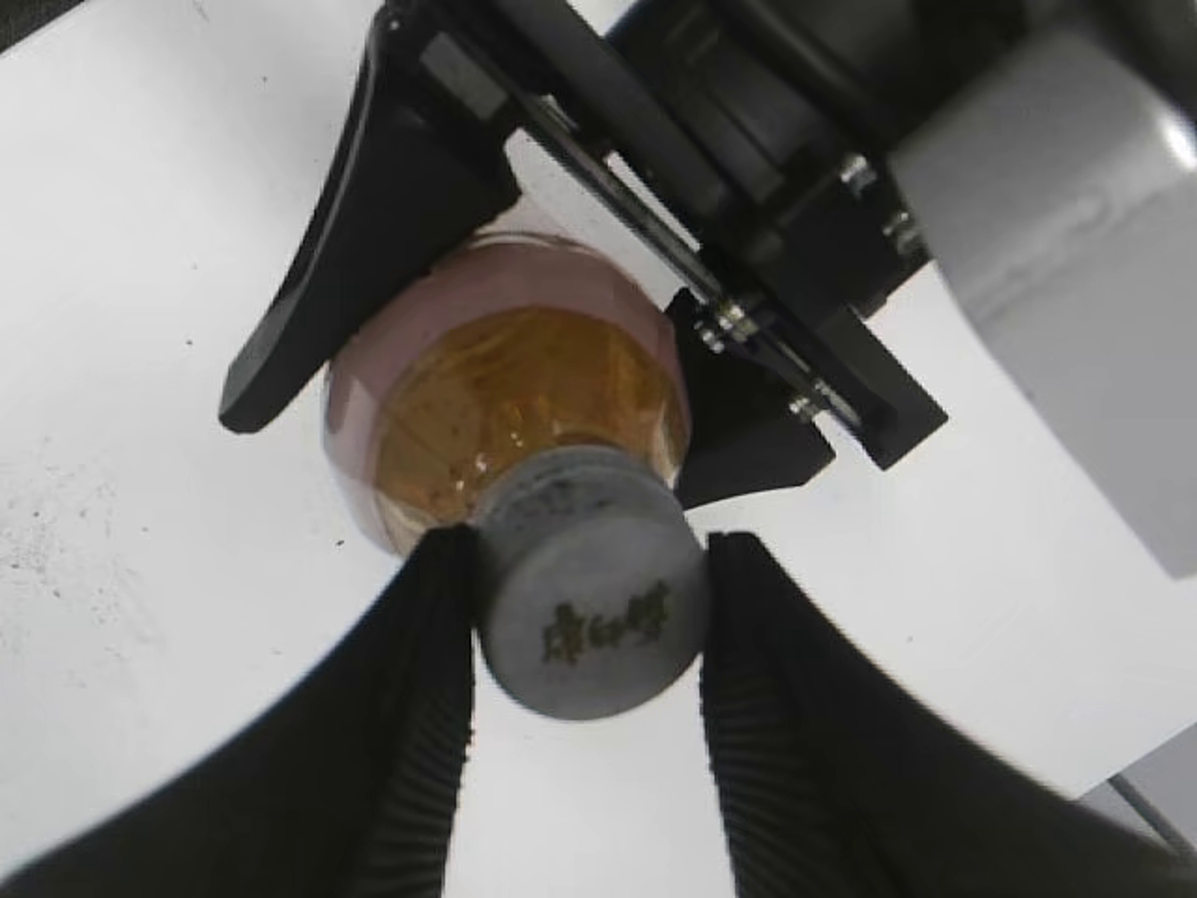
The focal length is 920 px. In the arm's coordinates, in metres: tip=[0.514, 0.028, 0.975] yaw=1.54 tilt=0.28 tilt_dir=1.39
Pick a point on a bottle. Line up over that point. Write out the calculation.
Bottle: pixel (509, 401)
Where the gripper would land: (594, 606)
Offset right in the image ≈ -0.006 m
Offset up in the image ≈ 0.020 m
Image right, in the arm's axes = (cos(yaw), sin(yaw)) = (cos(1.54), sin(1.54)) = (0.031, 1.000)
Image up, in the arm's axes = (-sin(yaw), cos(yaw)) = (-1.000, 0.031)
Move = offset right * image right + offset up * image up = -0.006 * (0.031, 1.000) + 0.020 * (-1.000, 0.031) = (-0.020, -0.005) m
New position = tip + move = (0.514, 0.028) + (-0.020, -0.005) = (0.494, 0.023) m
Distance to move = sqrt((-0.020)^2 + (-0.005)^2) = 0.021 m
Lined up before the move (within 0.02 m)? 0.021 >= 0.02, so no
